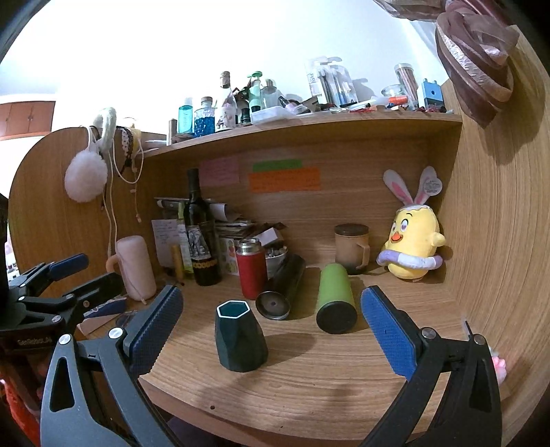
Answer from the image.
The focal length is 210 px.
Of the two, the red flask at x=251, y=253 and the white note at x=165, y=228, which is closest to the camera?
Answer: the red flask
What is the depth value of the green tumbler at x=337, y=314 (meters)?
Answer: 0.298 meters
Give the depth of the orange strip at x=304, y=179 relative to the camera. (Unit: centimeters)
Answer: 57.6 centimeters
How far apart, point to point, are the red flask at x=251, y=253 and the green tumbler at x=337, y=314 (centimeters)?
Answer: 20.5 centimeters
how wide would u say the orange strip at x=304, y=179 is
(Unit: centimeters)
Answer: 6.1 centimeters
